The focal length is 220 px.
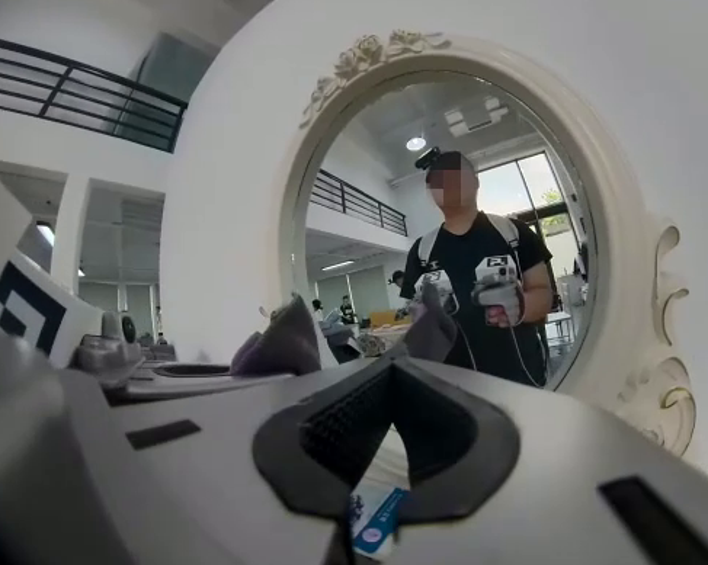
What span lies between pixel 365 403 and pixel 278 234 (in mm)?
368

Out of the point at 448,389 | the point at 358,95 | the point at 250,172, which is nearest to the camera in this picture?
the point at 448,389

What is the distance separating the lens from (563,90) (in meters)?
0.115

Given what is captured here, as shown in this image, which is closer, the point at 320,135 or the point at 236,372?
the point at 236,372

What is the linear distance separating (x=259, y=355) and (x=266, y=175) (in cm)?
41.3

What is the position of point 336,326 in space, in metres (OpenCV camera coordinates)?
(-0.101, 0.250, 1.272)

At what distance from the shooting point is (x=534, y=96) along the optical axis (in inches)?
5.51

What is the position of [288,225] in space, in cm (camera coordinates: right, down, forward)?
(-12.6, -10.5, 40.8)

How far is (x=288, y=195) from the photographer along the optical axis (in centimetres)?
39.7

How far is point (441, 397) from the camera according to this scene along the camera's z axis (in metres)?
0.072

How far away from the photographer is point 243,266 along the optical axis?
475mm

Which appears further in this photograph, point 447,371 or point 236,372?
point 236,372

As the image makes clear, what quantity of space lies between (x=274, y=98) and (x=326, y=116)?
0.750ft

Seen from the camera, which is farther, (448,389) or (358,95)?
(358,95)

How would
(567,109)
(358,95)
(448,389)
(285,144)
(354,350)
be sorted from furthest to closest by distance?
(354,350)
(285,144)
(358,95)
(567,109)
(448,389)

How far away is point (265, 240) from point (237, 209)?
0.160m

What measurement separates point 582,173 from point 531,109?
0.105 meters

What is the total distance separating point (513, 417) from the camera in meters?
0.051

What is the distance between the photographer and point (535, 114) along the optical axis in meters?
0.159

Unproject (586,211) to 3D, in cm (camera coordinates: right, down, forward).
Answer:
(24.6, -6.9, 14.8)

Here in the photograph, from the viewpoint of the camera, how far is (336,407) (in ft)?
0.240

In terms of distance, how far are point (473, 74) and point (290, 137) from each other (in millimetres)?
348

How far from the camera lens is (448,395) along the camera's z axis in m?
0.070
